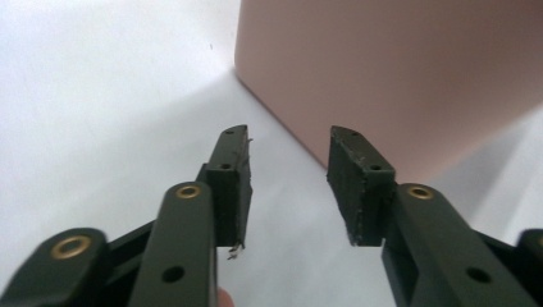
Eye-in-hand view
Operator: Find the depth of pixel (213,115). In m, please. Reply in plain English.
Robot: The camera is 0.177 meters from pixel (213,115).
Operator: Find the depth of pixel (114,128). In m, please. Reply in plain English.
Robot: Its depth is about 0.156 meters.
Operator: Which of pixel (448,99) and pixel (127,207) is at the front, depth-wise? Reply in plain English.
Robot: Pixel (448,99), by the look of it.
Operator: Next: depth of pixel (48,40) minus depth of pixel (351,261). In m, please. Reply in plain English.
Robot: Pixel (48,40) is farther by 0.036 meters.
